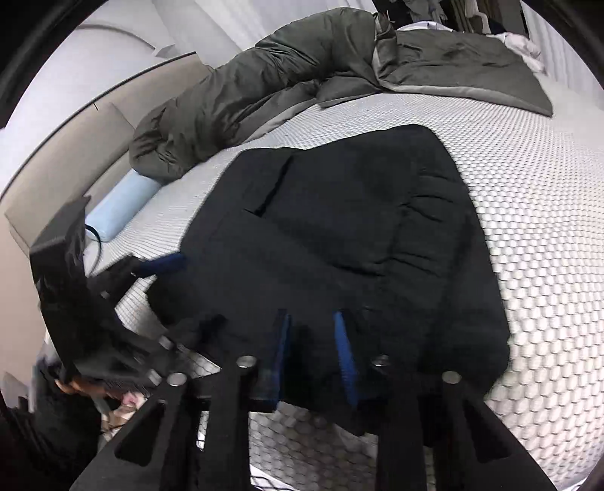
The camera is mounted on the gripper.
What's the camera's distance to pixel (475, 142), in cm? Format: JSON Answer: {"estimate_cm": 23}
What depth would a depth sensor at the camera report for pixel (262, 300), in cm? Format: JSON Answer: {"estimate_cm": 17}
What's the depth of pixel (156, 318) in this frame, in cm? Format: JSON Answer: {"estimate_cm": 23}
